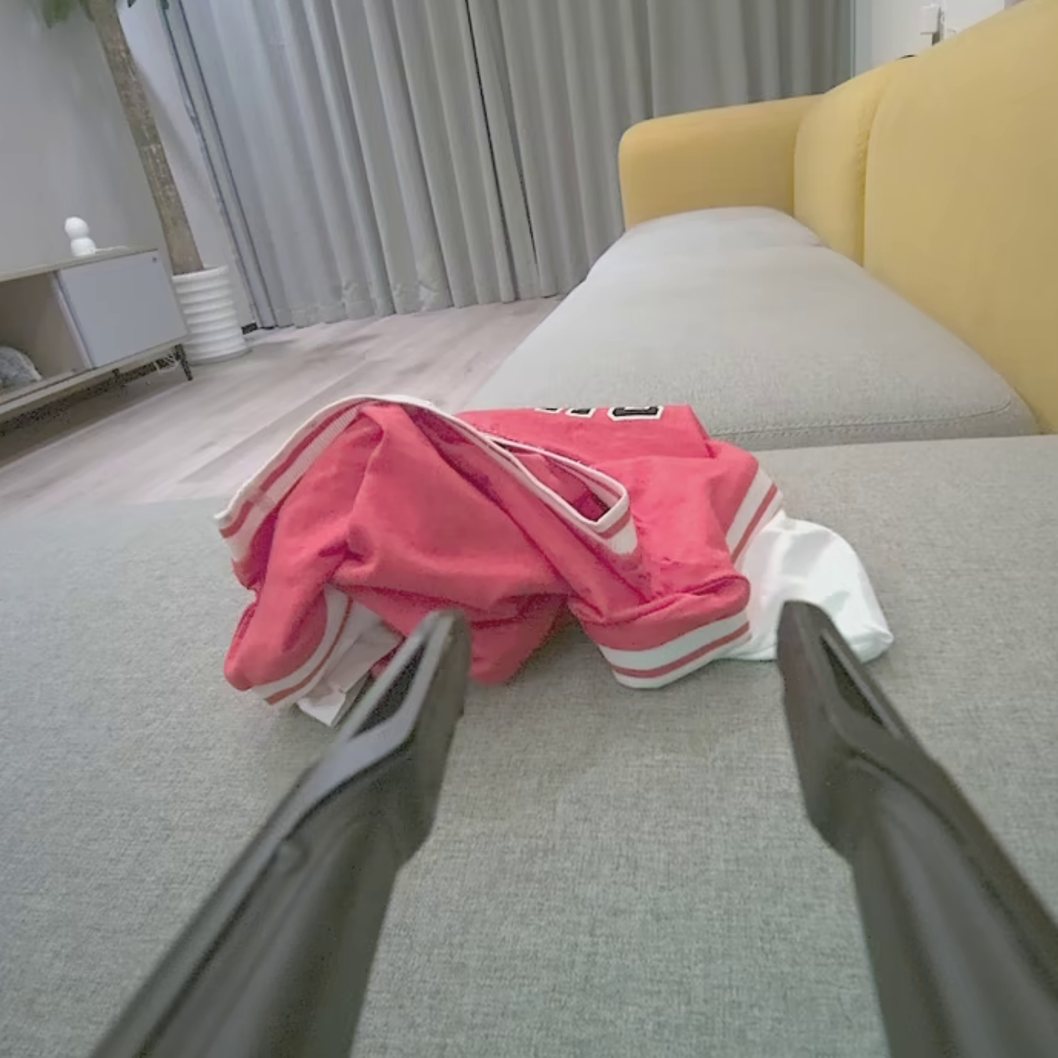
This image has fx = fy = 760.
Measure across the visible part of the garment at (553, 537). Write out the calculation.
Real span ≈ 21.4 cm
Edges: (234, 565), (788, 518)
Apparent span = √((788 − 234)² + (565 − 518)²) = 556 px
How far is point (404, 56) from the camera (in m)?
3.403
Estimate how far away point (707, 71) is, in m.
3.327
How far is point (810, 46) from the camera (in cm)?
324.9
